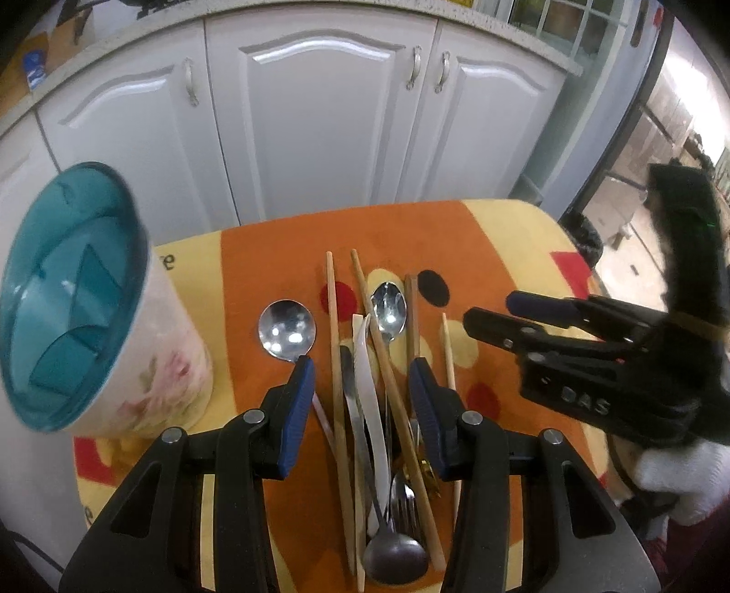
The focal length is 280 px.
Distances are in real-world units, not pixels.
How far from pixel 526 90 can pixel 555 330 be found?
27.16 inches

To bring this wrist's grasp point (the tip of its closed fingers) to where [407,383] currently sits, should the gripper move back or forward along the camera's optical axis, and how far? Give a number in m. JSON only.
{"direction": "forward", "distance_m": 0.058}

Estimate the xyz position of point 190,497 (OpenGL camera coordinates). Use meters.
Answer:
(-0.047, -0.055, -0.053)

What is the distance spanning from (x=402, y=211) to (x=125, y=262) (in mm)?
251

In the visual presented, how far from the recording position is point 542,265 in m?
0.266

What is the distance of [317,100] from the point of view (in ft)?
1.536

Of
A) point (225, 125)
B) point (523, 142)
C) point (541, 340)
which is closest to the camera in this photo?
point (541, 340)

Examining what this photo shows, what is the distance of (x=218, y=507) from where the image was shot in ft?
0.146

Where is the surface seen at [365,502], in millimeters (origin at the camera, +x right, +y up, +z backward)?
(3, -125, -141)

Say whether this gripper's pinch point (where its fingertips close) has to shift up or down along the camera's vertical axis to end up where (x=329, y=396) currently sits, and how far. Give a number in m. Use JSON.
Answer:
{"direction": "down", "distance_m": 0.030}

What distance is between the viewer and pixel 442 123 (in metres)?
0.578

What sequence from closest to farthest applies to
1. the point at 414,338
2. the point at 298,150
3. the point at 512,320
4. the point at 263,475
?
the point at 263,475 → the point at 512,320 → the point at 414,338 → the point at 298,150

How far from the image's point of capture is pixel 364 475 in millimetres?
148

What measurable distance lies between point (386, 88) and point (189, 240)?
50.7cm

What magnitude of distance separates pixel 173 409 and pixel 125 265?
0.083 meters

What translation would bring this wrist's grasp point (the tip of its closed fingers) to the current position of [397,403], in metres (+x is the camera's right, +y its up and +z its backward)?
(0.023, -0.030, -0.035)

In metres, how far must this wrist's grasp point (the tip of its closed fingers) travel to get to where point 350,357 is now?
0.063

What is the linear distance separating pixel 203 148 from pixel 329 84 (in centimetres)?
30.1

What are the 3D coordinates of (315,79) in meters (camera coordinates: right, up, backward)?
(-0.088, 0.432, -0.425)

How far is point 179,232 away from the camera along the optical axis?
0.657m

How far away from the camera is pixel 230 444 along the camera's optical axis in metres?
0.065

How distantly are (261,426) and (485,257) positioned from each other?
0.253 meters

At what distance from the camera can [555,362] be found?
9.2 cm

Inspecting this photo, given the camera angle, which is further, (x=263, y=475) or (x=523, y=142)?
(x=523, y=142)

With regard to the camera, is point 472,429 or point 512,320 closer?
point 472,429

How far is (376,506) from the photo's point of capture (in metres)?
0.133

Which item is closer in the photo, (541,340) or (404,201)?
(541,340)
